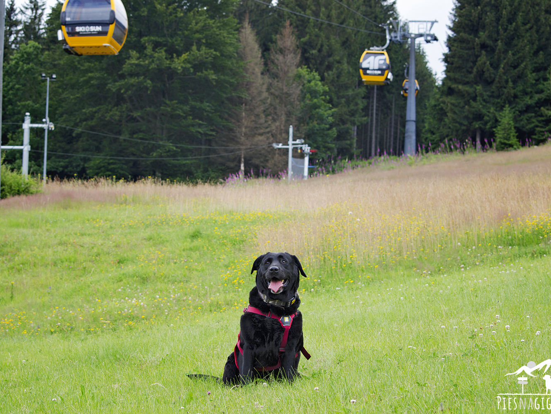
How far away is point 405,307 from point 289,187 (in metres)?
15.0

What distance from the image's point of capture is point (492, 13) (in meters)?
41.7

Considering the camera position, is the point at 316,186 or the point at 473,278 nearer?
the point at 473,278

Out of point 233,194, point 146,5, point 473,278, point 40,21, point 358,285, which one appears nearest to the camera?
point 473,278

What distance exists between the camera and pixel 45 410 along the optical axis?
383cm

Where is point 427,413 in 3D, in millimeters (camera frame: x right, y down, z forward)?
(888, 1205, 2857)

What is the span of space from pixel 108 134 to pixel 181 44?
32.8ft

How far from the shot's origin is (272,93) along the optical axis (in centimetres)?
4910

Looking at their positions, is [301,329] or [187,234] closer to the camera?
[301,329]

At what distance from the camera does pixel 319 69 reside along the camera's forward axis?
181ft

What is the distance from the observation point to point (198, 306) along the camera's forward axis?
9710 mm

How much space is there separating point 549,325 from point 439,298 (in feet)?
7.96

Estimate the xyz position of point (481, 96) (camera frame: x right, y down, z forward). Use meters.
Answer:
(17.84, -9.51, 42.32)

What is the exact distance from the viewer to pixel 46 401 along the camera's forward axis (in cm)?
410

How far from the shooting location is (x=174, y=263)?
1237 centimetres

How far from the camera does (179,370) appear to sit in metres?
4.91

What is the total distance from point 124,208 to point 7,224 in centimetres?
441

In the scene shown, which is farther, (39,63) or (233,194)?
(39,63)

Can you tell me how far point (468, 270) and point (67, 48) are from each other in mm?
11872

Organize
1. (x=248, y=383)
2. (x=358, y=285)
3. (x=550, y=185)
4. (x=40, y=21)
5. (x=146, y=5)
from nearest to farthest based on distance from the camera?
(x=248, y=383), (x=358, y=285), (x=550, y=185), (x=146, y=5), (x=40, y=21)

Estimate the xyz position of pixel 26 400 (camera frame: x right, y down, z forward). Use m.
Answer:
(-2.13, 1.65, 4.21)

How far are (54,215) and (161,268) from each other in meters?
7.17

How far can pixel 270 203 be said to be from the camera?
18235mm
